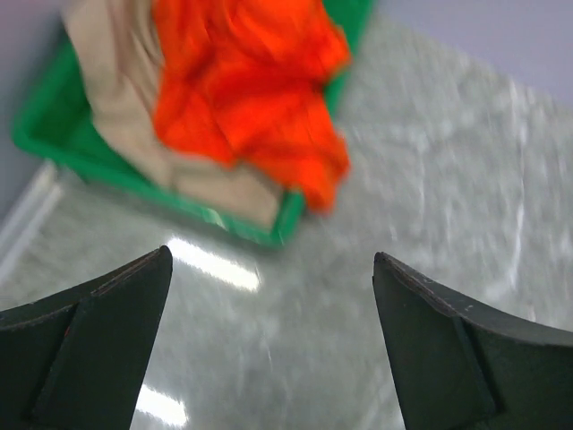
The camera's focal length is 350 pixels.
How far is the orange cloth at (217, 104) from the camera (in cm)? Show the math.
Real size ≈ 16.6 cm
Edges: (157, 104), (325, 104)
Apparent size = 325 - 157 = 168 px
Depth = focal length · real size / apparent size = 350 · 16.6 / 168 = 34.6 cm
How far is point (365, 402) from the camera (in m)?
0.331
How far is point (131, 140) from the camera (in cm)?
33.7
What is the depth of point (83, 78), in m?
0.319
